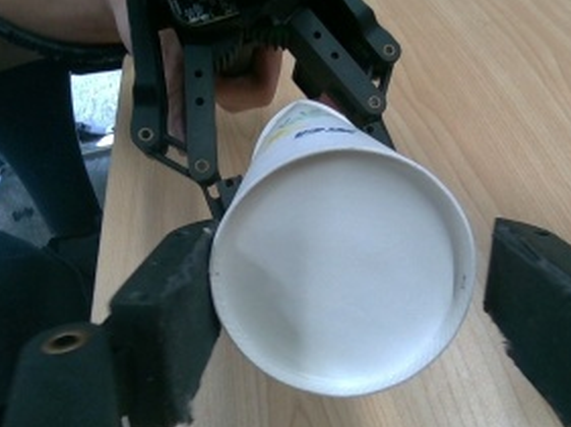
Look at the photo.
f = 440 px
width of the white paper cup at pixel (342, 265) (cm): 5
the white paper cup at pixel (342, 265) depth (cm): 9
